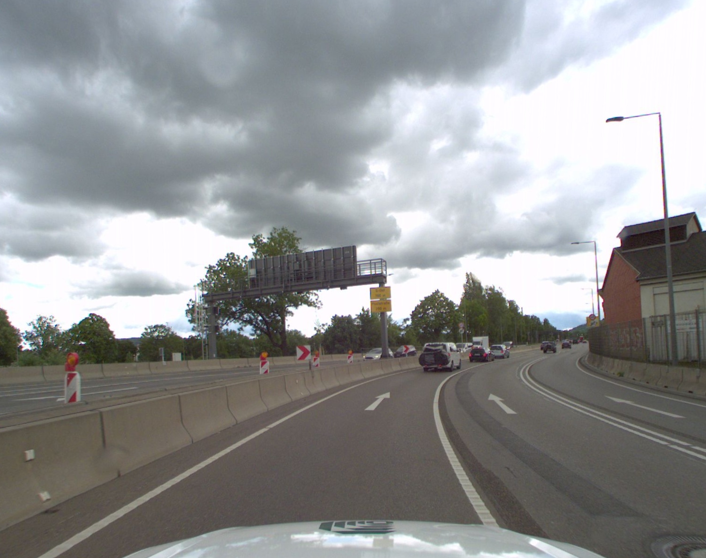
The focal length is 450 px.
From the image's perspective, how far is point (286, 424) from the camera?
9.12 meters

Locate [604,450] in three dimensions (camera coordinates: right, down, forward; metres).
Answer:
(3.85, 2.59, 6.69)

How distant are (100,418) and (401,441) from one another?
4.49 metres

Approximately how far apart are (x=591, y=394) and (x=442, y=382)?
20.8ft

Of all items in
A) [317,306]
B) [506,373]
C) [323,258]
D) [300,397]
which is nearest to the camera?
[300,397]

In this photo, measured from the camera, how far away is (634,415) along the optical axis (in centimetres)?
1034

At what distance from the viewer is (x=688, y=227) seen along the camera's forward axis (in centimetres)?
3177

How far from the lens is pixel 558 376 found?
23523 mm

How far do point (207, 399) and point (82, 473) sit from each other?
370cm

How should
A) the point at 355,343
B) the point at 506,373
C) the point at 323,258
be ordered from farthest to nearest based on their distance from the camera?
the point at 355,343, the point at 323,258, the point at 506,373

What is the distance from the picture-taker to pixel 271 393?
12.0 meters

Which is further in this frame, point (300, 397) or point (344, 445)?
point (300, 397)

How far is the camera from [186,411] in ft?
24.5

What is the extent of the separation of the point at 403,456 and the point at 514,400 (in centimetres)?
849

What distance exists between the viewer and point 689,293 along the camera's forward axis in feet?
86.6

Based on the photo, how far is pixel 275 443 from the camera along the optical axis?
23.6 feet

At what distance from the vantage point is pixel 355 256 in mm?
32782

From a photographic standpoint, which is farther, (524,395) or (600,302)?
(600,302)

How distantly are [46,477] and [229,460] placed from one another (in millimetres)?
2234

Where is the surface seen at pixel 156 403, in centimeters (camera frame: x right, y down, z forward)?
(-296, 185, 661)

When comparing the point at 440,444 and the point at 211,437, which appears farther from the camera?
the point at 211,437

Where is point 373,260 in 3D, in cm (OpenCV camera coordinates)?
(135, -116, 3062)

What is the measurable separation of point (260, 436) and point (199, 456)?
1.56 m
